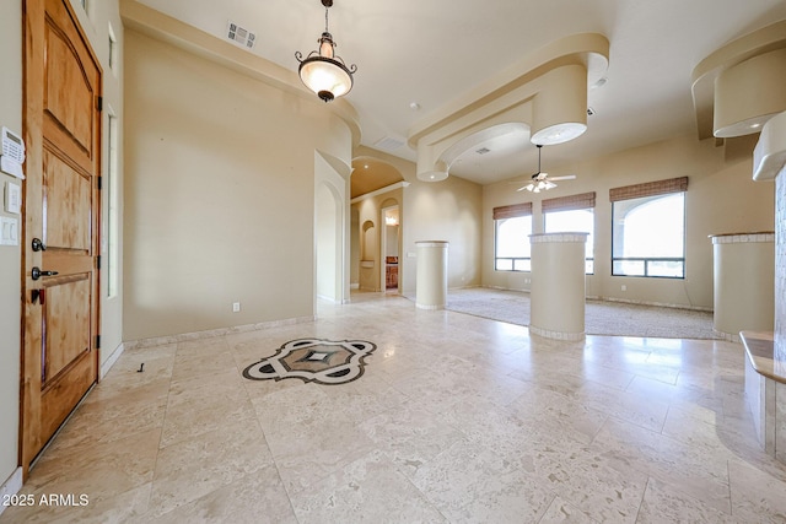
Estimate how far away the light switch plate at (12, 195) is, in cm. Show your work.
Edges: (12, 182), (12, 213)
True span ≈ 13.5 cm
Apparent span = 213 - 182 = 31 px
Focal length ≈ 280 px
Distance from the camera = focal length * true span / apparent span = 280 * 13.5 / 31 = 121.9 cm
